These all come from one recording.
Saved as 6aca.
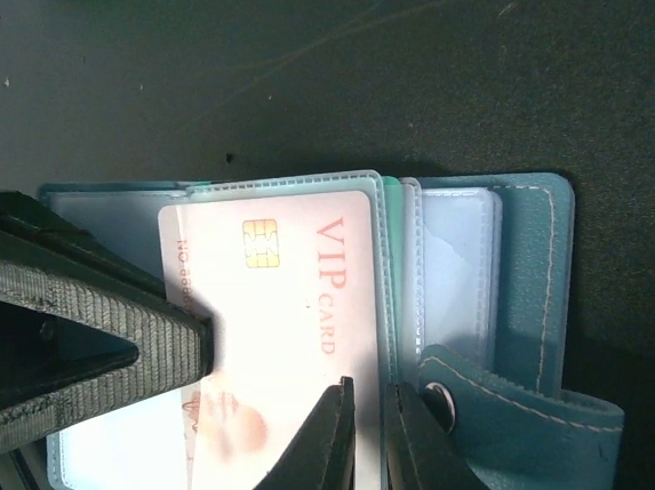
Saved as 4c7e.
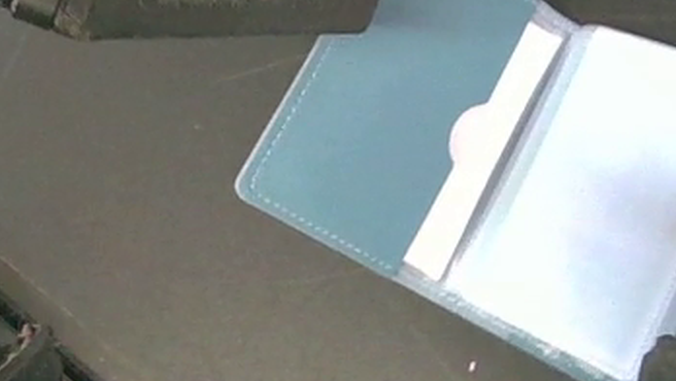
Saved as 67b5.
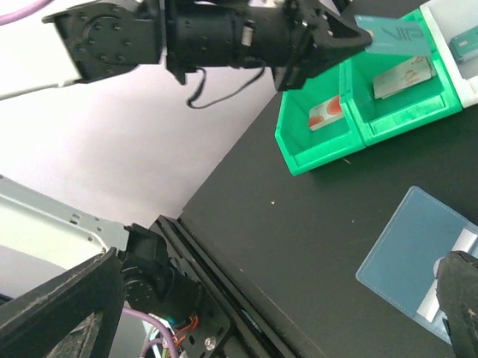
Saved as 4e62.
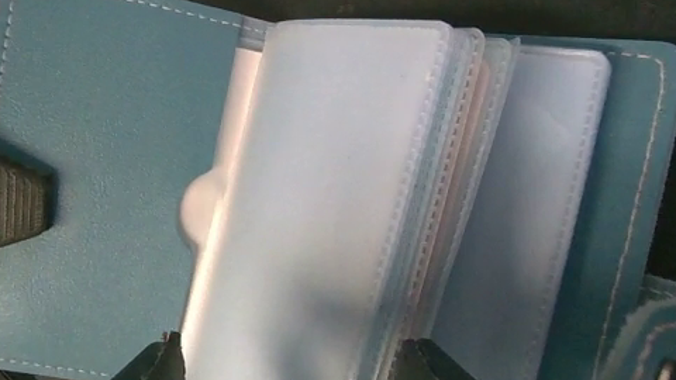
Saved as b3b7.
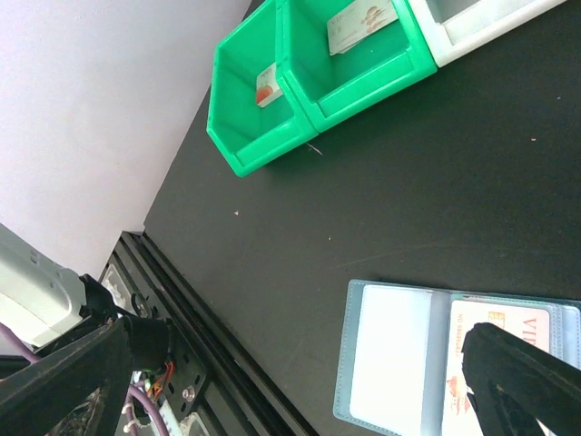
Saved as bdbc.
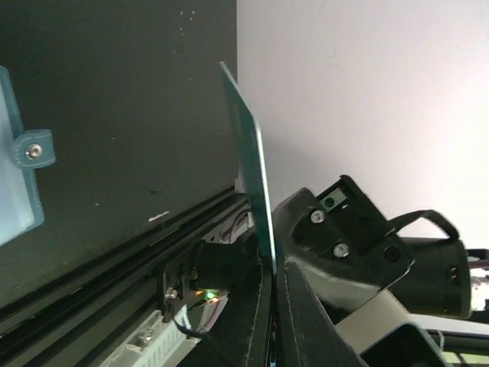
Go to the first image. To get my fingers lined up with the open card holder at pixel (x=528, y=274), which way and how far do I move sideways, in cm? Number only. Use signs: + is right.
+3.0
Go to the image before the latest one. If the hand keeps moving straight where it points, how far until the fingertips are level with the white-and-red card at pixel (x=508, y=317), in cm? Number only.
9.5
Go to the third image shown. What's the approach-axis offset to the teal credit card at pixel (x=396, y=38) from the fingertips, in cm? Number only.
31.7
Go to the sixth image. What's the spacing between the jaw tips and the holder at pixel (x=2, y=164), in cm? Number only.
18.8
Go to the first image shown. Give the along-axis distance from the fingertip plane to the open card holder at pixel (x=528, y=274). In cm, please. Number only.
0.5
